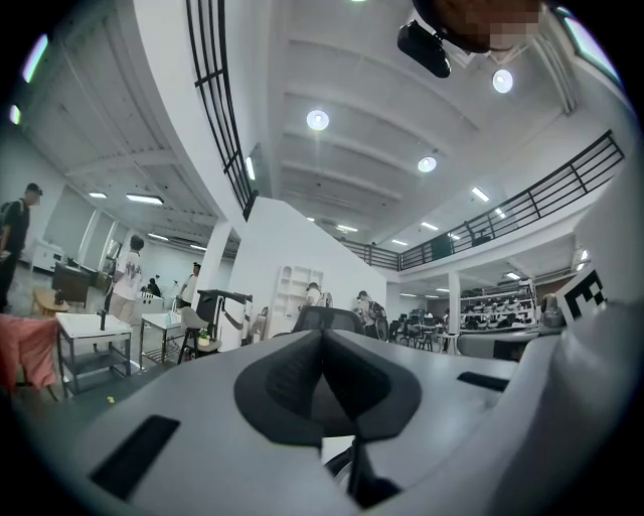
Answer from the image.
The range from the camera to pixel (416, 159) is 169.0 inches.
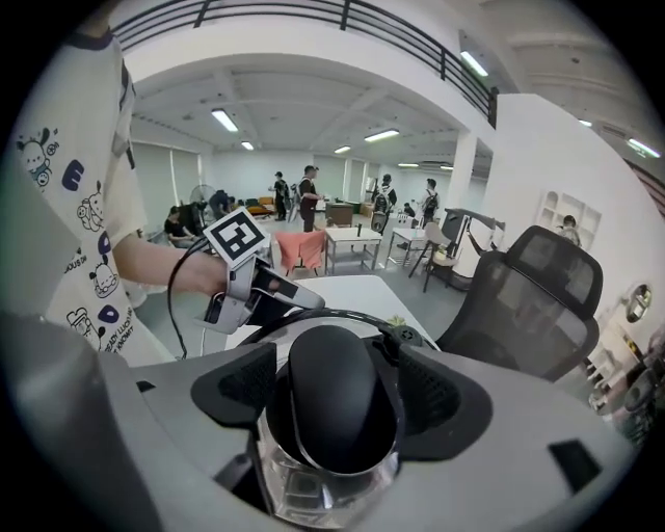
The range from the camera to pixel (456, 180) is 79.4 inches.
